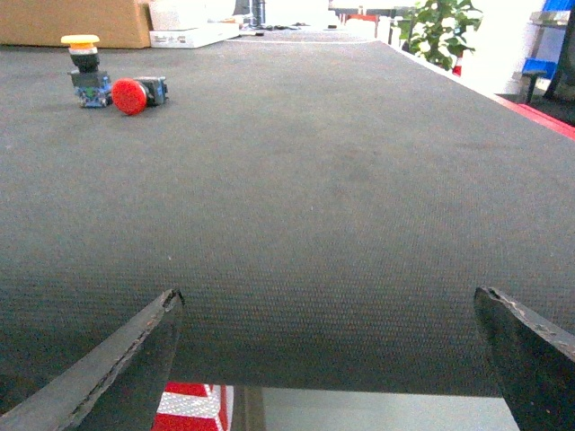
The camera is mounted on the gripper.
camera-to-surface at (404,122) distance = 414 mm.
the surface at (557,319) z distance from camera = 183 mm.
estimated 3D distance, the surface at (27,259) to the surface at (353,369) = 186 mm.
